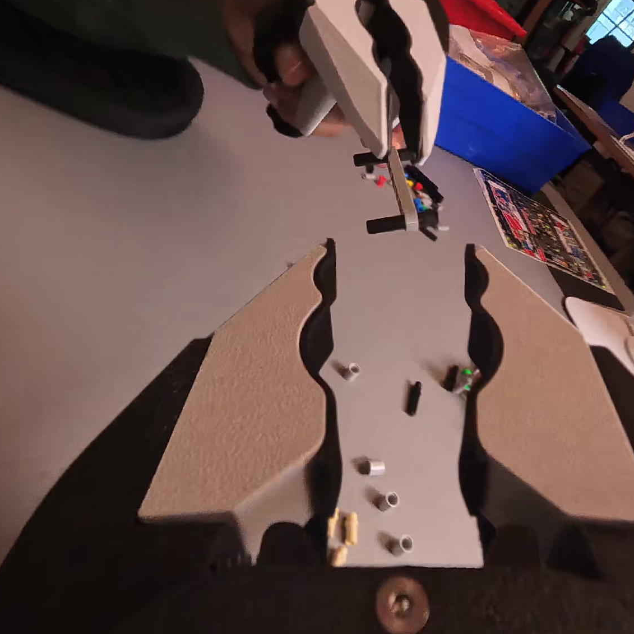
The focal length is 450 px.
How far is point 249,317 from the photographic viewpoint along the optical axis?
10.5 centimetres

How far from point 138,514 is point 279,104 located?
0.244 m

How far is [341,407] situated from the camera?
25.0 cm

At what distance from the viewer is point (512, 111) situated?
1.692 ft

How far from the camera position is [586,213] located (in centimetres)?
218.7

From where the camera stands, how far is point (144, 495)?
7.2 centimetres

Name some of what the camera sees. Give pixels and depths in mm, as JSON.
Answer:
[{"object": "black pin", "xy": [412, 396], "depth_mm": 271}, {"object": "grey lego beam", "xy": [403, 197], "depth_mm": 146}, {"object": "desk", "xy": [71, 246], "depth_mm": 246}]

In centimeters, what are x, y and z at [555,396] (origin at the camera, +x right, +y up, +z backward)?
(4.3, -1.4, -7.5)

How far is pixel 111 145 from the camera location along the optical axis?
0.303m

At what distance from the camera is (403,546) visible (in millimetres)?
212

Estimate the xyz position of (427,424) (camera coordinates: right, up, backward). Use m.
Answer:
(0.069, -0.064, -0.267)

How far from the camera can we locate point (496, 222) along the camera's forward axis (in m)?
0.504
